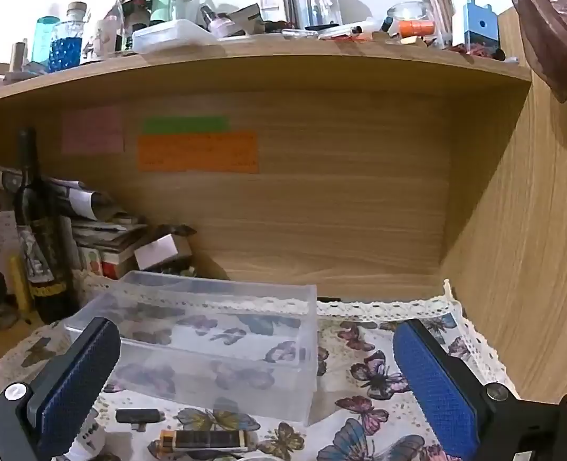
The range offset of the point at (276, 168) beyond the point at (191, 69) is 19.7 cm.
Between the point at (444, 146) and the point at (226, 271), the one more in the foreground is the point at (444, 146).
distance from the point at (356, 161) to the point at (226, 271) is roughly 28.4 cm
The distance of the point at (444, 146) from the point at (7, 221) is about 72.6 cm.
